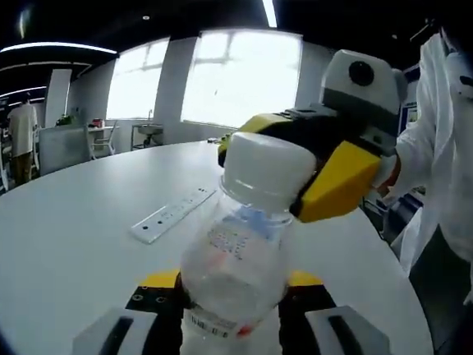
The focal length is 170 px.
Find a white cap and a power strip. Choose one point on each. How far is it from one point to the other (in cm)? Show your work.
White cap: at (267, 168), depth ≈ 6.5 cm
Power strip: at (161, 221), depth ≈ 31.6 cm
Difference across the image ≈ 16.1 cm
Depth difference = 31.6 − 6.5 = 25.1 cm
Distance = √(difference across the image² + depth difference²) = √(16.1² + 25.1²) = 29.8 cm
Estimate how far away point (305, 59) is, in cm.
174.3
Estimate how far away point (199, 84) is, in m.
2.379
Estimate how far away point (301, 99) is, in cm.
199.2
